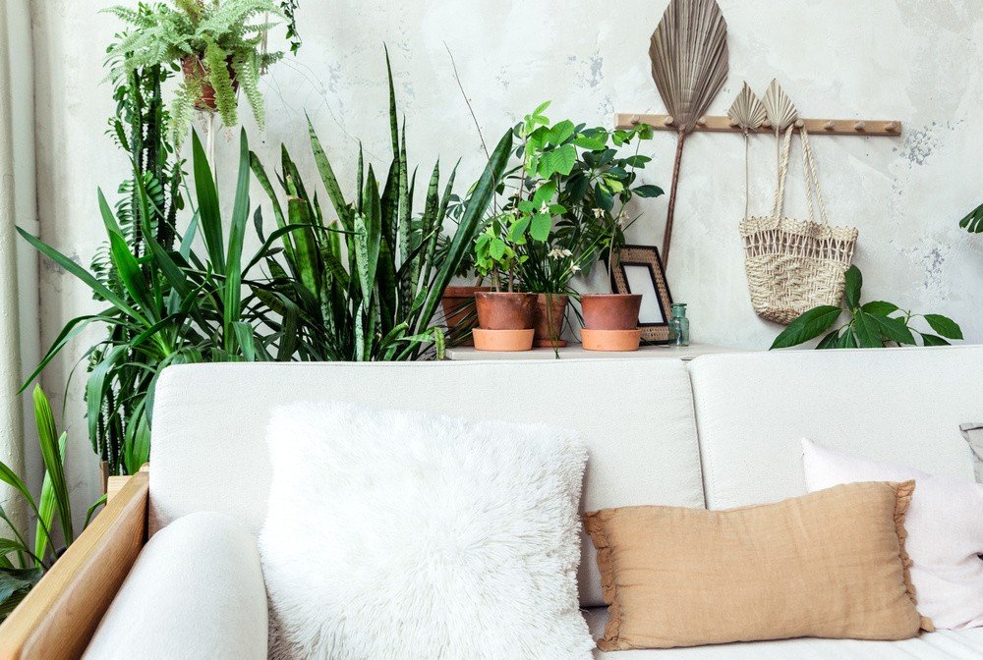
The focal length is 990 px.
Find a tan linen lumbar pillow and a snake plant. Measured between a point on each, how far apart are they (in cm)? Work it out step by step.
Tan linen lumbar pillow: at (758, 570), depth ≈ 144.9 cm
Snake plant: at (366, 255), depth ≈ 192.1 cm
Gap across the image ≈ 80.6 cm
Depth gap = 192.1 - 144.9 = 47.2 cm
Total distance = √(gap across the image² + depth gap²) = √(80.6² + 47.2²) = 93.4 cm
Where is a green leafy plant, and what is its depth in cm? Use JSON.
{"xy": [162, 311], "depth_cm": 177.8}
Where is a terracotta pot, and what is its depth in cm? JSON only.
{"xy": [505, 310], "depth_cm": 206.1}
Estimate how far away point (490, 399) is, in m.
1.582
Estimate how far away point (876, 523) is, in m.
1.497
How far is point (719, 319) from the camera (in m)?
2.464
